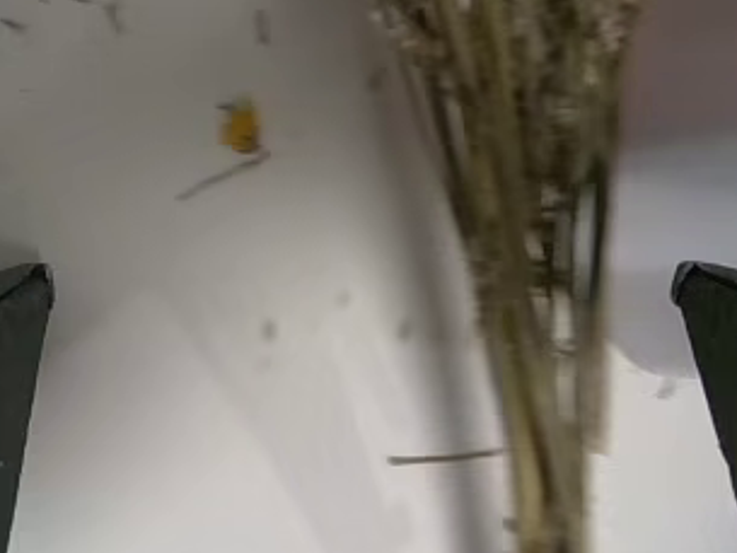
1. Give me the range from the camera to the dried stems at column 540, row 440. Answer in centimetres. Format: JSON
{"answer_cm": 12.8}
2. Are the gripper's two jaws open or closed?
They are open, with a wide gap between them.
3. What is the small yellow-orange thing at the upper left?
It looks like a small loose bit of plant, perhaps a petal or a piece of a flower.
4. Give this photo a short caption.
Bundle of dried stems on a white surface
